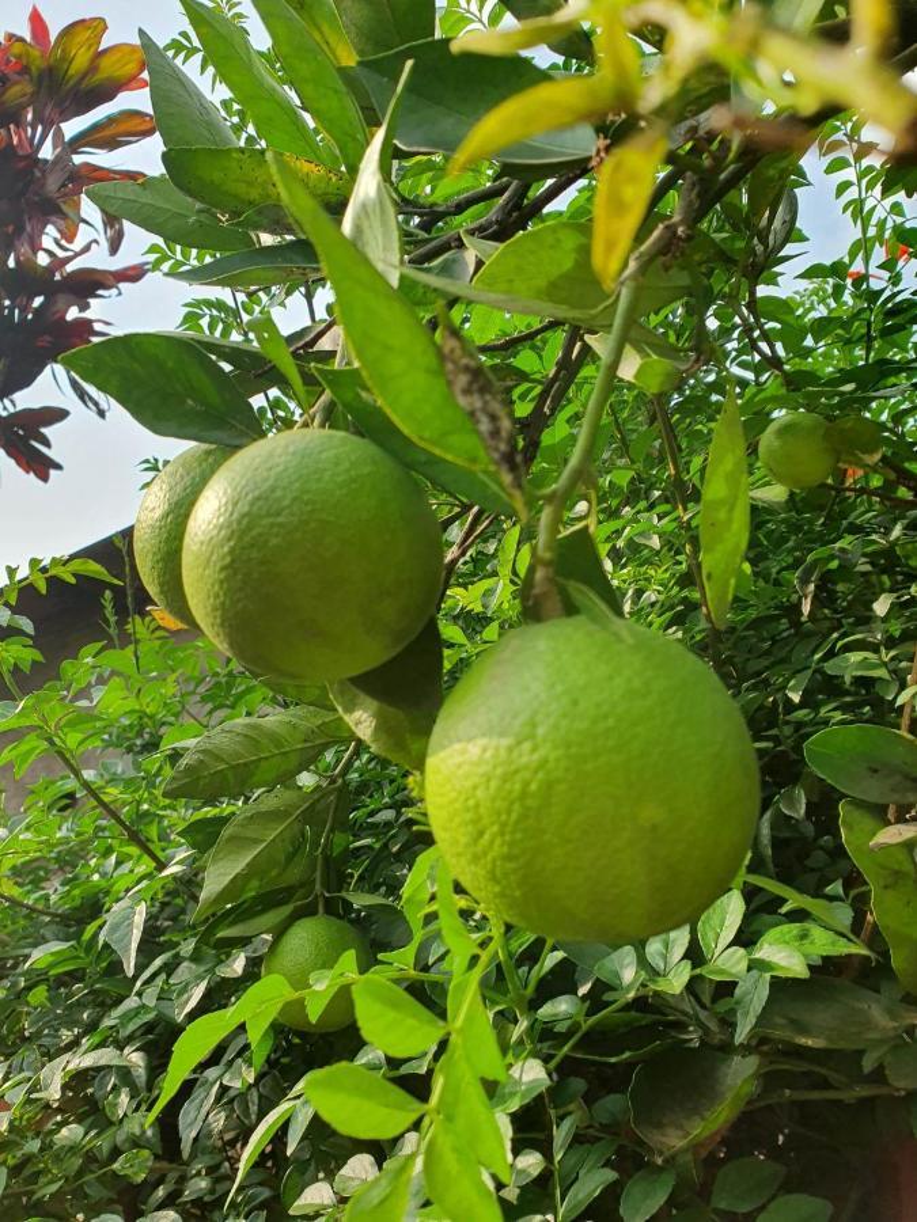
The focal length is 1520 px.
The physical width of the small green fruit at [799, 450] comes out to 4cm.
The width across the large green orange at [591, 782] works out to 8cm.
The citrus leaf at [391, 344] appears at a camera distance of 36cm.
